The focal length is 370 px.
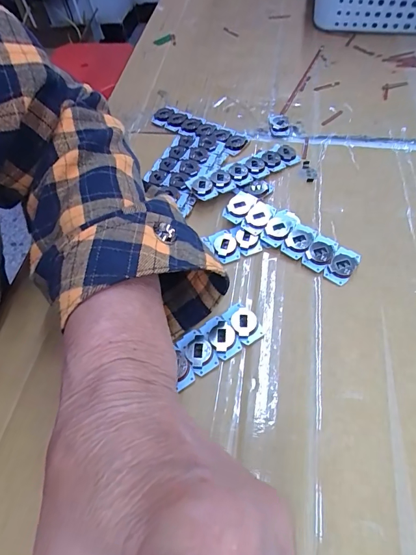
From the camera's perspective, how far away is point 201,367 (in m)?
0.231

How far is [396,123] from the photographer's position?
34.6 centimetres

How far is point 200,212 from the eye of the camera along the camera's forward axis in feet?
1.006

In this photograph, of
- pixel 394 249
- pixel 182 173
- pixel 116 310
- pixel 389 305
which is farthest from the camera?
pixel 182 173

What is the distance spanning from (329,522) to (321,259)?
161 millimetres

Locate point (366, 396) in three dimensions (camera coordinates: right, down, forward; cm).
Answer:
(9.5, 7.1, 21.9)

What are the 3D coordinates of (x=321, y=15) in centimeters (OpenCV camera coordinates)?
(14.2, -32.8, 45.8)

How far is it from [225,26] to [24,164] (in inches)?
14.89

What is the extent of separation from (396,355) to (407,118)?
0.247 m

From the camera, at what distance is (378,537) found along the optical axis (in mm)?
183

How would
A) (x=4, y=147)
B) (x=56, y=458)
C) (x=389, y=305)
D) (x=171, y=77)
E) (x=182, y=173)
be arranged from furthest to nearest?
(x=171, y=77), (x=182, y=173), (x=389, y=305), (x=4, y=147), (x=56, y=458)

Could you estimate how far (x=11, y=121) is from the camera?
0.655 ft

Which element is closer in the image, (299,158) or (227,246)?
(227,246)

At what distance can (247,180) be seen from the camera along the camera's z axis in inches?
12.42

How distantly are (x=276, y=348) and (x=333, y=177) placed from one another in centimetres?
17.5

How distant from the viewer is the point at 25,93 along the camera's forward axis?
203mm

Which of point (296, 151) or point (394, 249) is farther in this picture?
point (296, 151)

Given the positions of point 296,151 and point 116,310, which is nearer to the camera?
point 116,310

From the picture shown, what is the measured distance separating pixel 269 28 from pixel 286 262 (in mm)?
409

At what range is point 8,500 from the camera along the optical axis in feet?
0.654

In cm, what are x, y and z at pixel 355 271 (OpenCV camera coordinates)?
(10.7, -0.4, 26.5)

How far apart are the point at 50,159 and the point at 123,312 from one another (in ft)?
0.422

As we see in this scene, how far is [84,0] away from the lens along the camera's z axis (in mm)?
1678
